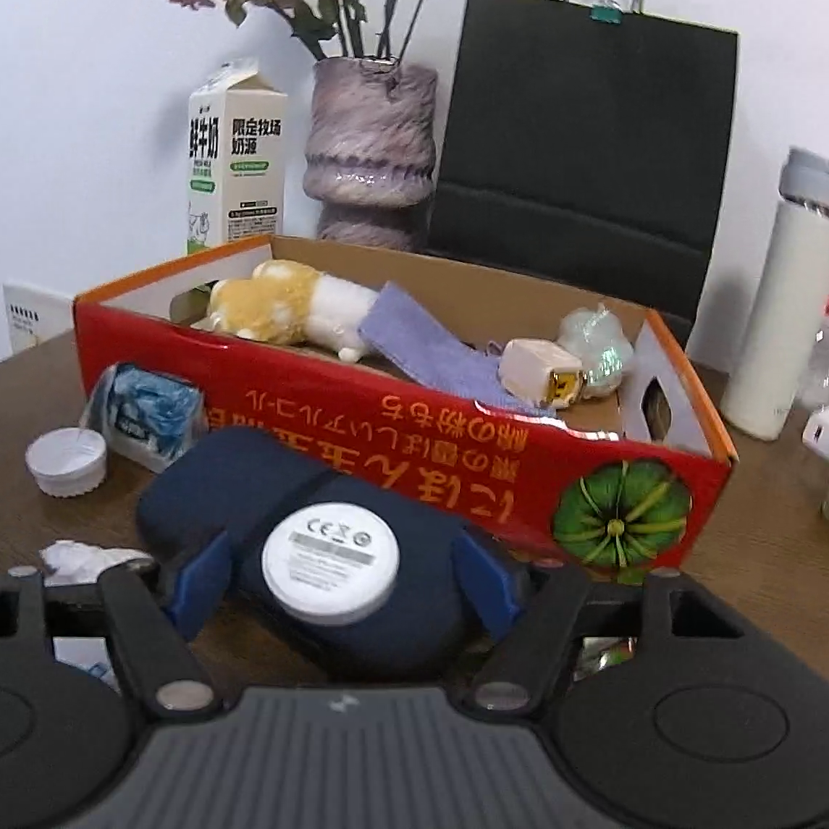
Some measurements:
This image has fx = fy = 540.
Would the test x < width / 2 evaluate to true for the red cardboard box at (618, 484)?
Answer: No
Suppose the red cardboard box at (618, 484) gets flicked horizontally so it crosses the whole picture before leaving. Does it go right or left?
Answer: Left
